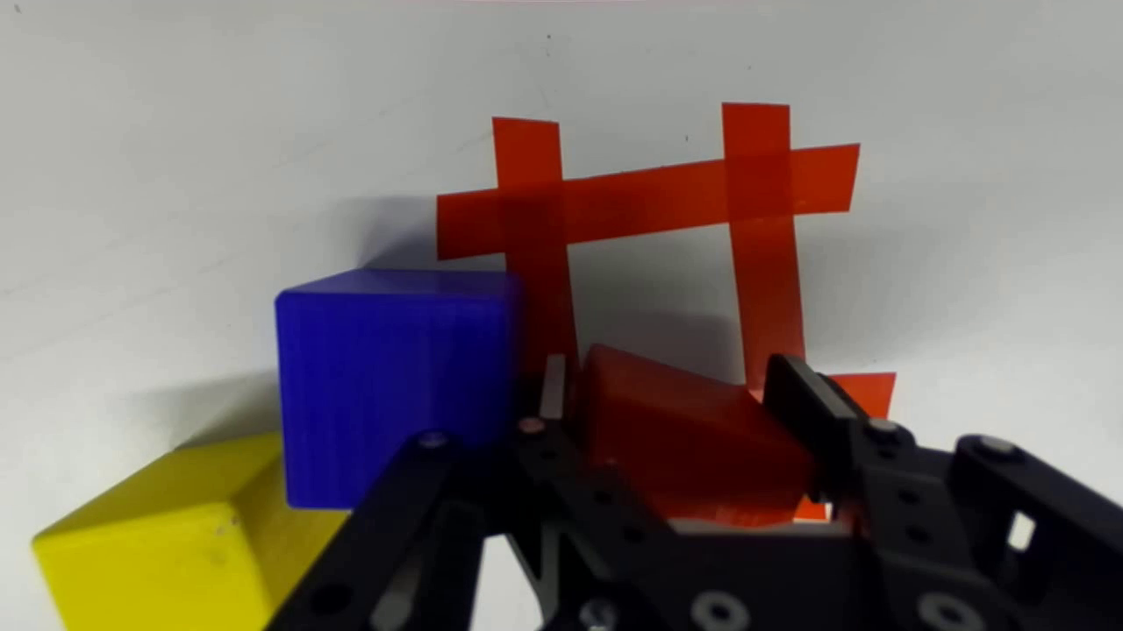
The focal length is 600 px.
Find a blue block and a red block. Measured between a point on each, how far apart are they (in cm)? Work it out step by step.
Blue block: at (395, 377), depth ≈ 12.9 cm
Red block: at (693, 455), depth ≈ 13.4 cm
Difference across the image ≈ 6.8 cm
Depth difference = 13.4 − 12.9 = 0.5 cm
Total distance = √(difference across the image² + depth difference²) = √(6.8² + 0.5²) = 6.8 cm
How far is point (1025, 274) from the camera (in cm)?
17.2
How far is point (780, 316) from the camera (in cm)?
17.5
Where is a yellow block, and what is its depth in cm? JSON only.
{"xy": [149, 560], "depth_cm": 13.7}
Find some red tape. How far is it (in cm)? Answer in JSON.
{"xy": [648, 202], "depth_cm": 17.0}
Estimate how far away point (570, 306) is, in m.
0.18
